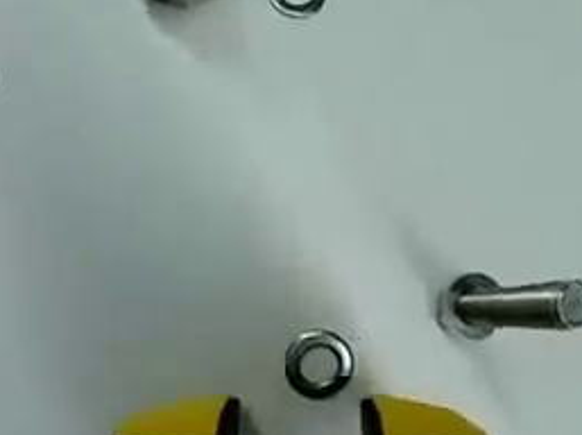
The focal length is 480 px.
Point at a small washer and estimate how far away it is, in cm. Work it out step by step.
Location: (318, 340)
Opposite edges: (286, 363), (354, 363)
Apparent span = 354 - 286 = 68 px
Physical span: about 2.0 cm
Depth = focal length * physical span / apparent span = 480 * 2.0 / 68 = 14.1 cm
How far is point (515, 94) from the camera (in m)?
0.150
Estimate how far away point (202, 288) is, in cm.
13.6
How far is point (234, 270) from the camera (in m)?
0.137
